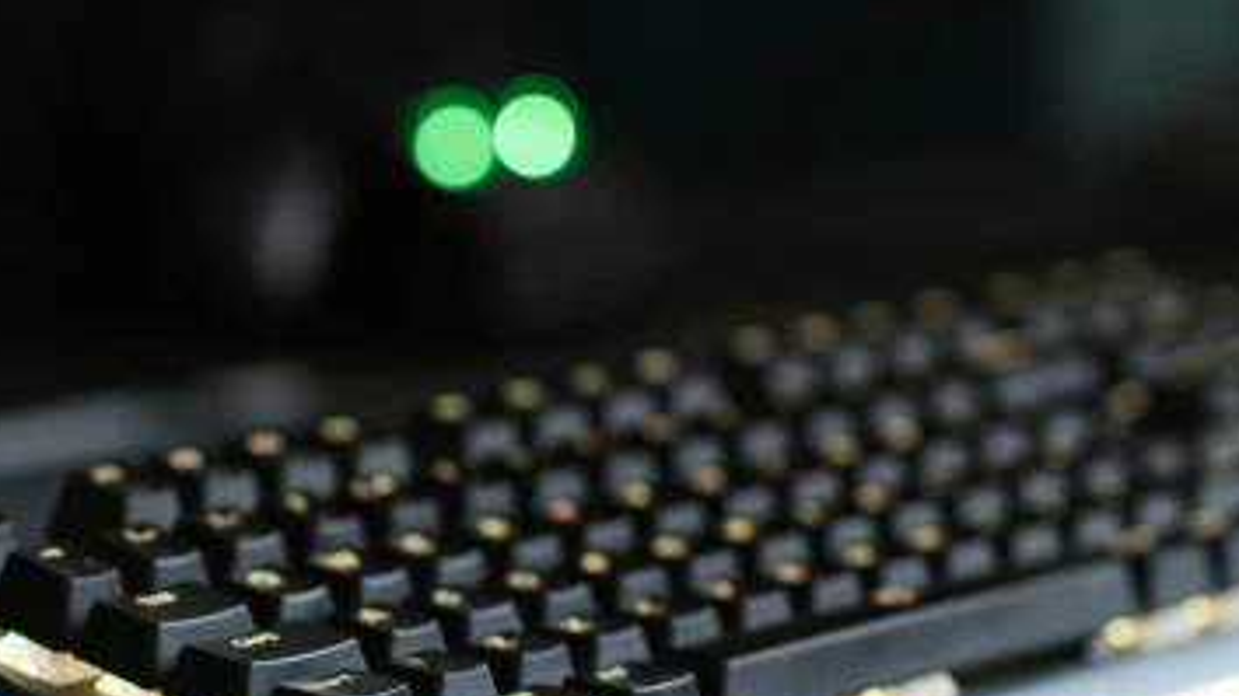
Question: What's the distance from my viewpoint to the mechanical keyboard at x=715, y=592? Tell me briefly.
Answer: Maybe 872 mm.

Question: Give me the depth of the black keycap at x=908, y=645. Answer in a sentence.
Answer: The camera is 877 mm from the black keycap at x=908, y=645.

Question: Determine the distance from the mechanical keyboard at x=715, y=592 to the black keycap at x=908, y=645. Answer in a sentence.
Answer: I get 34 mm.

